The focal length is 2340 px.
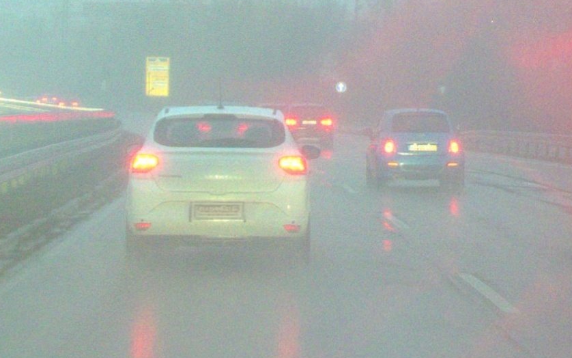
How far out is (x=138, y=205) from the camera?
20594mm

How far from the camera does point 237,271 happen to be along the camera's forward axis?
67.1 ft

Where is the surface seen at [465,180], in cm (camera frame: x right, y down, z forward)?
(320, 2, 4174)

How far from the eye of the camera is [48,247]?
806 inches

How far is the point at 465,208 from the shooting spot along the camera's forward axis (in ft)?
137

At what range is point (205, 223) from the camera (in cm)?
2047

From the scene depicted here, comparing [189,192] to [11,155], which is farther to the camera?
[11,155]

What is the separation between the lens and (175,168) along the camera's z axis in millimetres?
20585

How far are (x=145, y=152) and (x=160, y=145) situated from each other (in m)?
0.17

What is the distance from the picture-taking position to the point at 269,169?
67.5 ft

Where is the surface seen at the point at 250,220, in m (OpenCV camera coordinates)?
(-0.32, 0.36, 20.46)

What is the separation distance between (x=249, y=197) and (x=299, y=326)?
47.6 inches

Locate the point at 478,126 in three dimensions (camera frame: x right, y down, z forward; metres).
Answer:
(3.44, -0.92, 41.68)

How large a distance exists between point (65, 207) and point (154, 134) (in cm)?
101

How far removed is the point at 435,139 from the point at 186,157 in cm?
2158

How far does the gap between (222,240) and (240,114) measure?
1.13 metres

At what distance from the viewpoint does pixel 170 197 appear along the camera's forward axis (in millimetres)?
20512

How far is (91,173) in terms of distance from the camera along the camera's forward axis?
804 inches

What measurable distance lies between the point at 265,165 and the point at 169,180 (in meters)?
0.85
